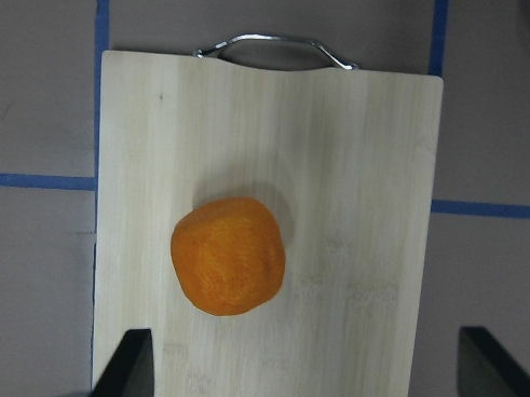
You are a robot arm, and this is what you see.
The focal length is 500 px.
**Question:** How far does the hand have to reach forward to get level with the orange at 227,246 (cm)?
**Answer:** 11.5 centimetres

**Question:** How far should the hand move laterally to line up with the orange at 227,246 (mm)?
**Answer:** 32 millimetres to the left

